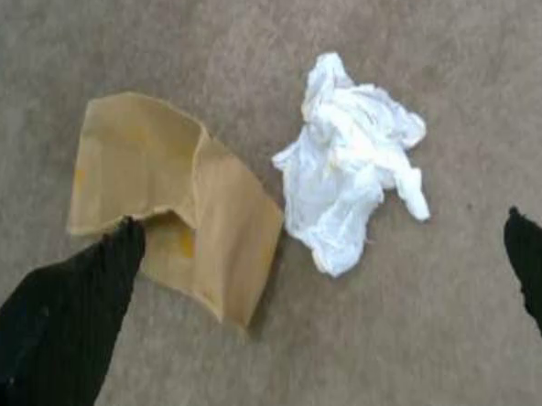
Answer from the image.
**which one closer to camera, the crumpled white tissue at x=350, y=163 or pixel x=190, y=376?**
The crumpled white tissue at x=350, y=163, by the look of it.

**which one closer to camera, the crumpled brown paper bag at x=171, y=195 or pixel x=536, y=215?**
Pixel x=536, y=215, by the look of it.

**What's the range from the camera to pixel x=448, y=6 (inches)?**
11.8in, roughly.

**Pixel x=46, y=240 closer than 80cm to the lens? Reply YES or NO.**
YES

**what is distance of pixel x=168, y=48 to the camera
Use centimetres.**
Maybe 41.3cm.

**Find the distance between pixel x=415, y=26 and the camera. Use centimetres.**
Roughly 30.8cm from the viewpoint.

